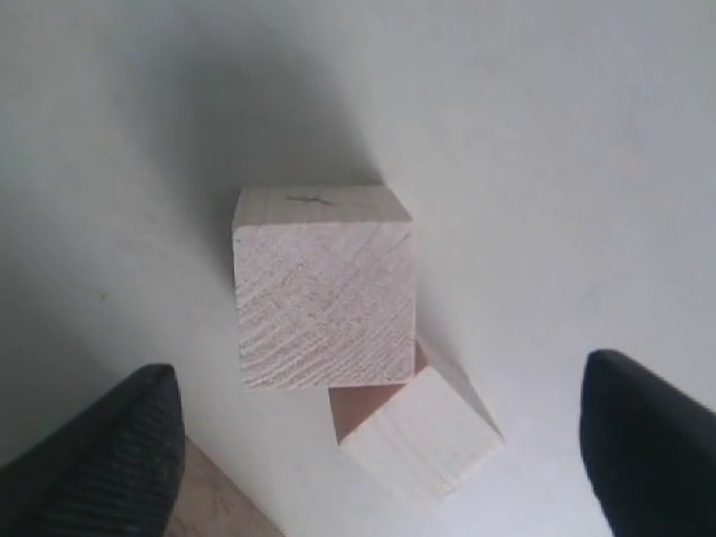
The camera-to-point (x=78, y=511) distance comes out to 85 millimetres.
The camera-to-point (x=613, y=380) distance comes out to 105 millimetres.
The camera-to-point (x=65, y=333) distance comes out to 223 millimetres.
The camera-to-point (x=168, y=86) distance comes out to 204 millimetres.
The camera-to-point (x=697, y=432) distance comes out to 88 millimetres.
